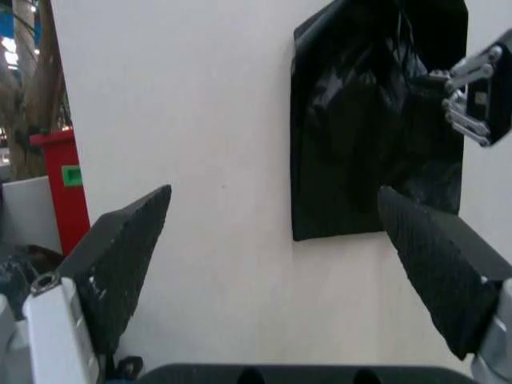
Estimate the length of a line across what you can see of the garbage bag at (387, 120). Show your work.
Physical size ≈ 28.6 cm
Opposite edges: (290, 120), (444, 120)
Size in pixels = 444 - 290 = 154 px
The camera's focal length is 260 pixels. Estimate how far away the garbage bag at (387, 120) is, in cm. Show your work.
Distance from the camera = focal length · physical size / size in pixels = 260 · 28.6 / 154 = 48.3 cm
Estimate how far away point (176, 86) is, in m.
0.477
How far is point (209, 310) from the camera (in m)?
0.578
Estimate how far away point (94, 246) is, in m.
0.082
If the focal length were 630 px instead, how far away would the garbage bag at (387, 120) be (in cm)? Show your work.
Distance from the camera = focal length · physical size / size in pixels = 630 · 28.6 / 154 = 117.0 cm
